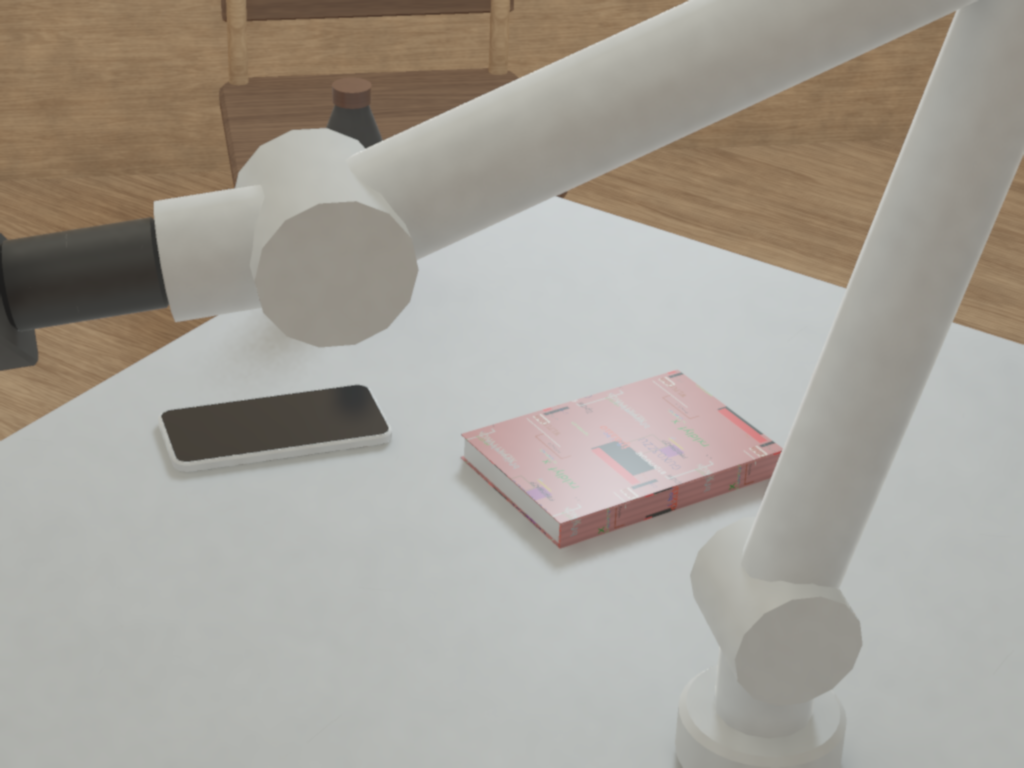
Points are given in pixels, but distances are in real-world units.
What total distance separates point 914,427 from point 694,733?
1.397ft

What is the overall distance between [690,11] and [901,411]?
0.248 metres

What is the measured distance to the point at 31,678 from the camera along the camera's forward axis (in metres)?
1.247

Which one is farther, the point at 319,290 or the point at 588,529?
the point at 588,529

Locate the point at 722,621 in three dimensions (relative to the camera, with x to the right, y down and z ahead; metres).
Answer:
(0.111, 0.125, 1.137)

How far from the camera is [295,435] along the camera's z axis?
1470 millimetres

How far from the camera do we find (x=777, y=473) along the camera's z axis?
111.7 cm

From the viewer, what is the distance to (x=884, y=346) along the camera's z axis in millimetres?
1059

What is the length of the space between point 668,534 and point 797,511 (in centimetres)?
29.7

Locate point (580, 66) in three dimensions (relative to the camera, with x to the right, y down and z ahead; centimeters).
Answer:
(3.0, -13.9, 94.5)

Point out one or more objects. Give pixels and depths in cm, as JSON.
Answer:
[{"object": "book", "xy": [620, 457], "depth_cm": 143.9}]

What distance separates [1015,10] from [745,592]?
13.10 inches

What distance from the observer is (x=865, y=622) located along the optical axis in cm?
132.1

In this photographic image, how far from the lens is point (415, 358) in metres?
1.584

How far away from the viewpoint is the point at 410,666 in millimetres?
1269

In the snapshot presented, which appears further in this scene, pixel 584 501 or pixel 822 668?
pixel 584 501

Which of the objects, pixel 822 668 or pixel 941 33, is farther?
pixel 941 33

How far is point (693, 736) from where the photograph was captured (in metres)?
1.174
